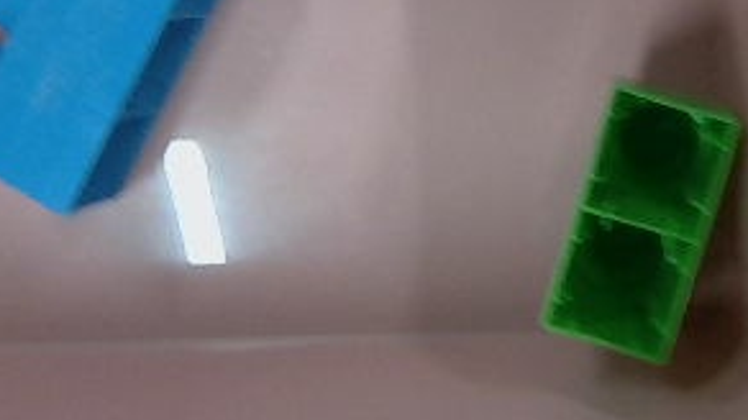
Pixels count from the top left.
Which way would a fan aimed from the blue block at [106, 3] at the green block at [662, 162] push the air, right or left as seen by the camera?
right
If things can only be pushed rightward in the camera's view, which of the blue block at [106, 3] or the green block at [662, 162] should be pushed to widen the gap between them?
the green block
